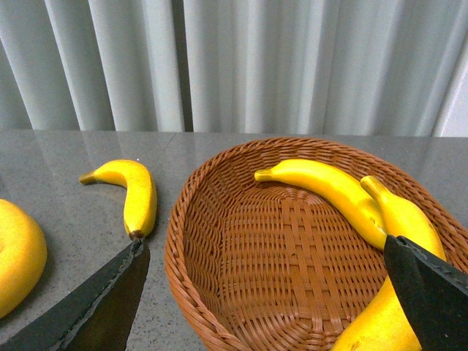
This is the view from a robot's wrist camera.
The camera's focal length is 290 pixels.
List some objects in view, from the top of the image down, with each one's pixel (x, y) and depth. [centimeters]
gray curtain: [391, 67], 56.4 cm
yellow banana: [344, 191], 34.4 cm
yellow banana: [140, 208], 33.6 cm
yellow banana: [23, 254], 26.7 cm
brown wicker basket: [250, 265], 28.8 cm
yellow banana: [382, 325], 18.7 cm

